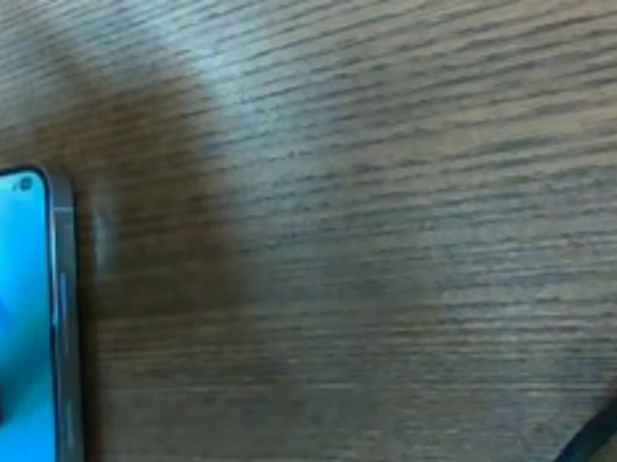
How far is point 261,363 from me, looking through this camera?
0.178 meters
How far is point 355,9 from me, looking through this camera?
0.166 meters
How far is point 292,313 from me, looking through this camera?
0.174 meters
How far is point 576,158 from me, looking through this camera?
0.142 meters
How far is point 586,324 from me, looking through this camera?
0.141 meters
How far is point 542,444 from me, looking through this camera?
0.146 meters
